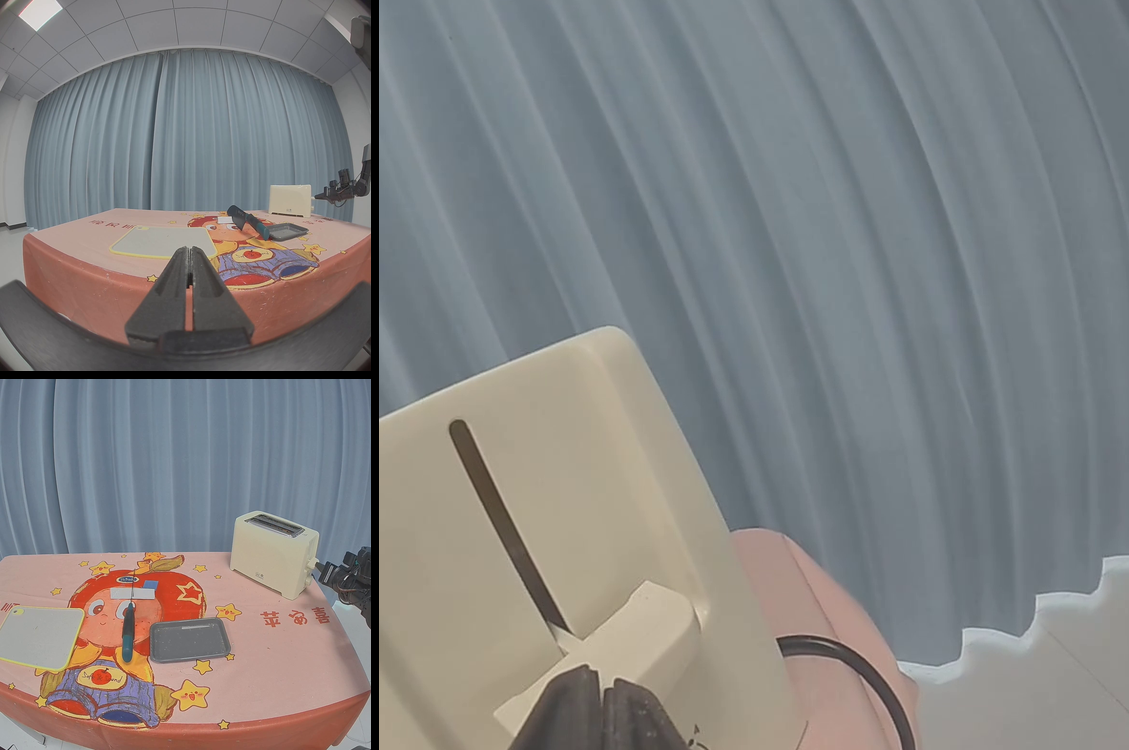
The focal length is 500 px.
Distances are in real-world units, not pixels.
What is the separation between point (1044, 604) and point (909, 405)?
609 millimetres

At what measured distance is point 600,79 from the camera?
740 millimetres

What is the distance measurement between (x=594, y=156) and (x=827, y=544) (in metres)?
0.779

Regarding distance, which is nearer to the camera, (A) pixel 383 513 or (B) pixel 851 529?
(A) pixel 383 513

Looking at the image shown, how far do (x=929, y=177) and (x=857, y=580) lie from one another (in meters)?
0.739

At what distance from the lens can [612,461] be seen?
4.68 inches

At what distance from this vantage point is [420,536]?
77mm

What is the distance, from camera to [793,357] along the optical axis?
84.1 centimetres

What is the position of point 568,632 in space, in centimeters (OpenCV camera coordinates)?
(-4.0, 5.9, 9.8)

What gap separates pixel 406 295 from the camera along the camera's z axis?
2.264ft

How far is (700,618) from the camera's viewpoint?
12.3 centimetres

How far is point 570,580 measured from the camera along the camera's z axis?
0.334 feet

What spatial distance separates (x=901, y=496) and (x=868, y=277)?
395 mm

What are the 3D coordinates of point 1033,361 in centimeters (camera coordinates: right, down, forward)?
(52.9, -3.4, 92.1)

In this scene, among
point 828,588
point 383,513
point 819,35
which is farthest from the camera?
point 819,35

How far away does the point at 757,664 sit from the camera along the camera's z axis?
0.138 metres

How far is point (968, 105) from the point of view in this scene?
2.758ft

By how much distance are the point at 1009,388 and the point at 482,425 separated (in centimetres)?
98.0

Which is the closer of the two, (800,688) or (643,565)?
(643,565)

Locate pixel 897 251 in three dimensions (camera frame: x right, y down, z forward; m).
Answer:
(0.246, -0.208, 0.855)

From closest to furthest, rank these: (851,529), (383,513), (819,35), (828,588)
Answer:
(383,513) → (828,588) → (819,35) → (851,529)

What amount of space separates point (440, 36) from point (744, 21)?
52.3cm

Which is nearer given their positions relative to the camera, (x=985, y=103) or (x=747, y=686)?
(x=747, y=686)
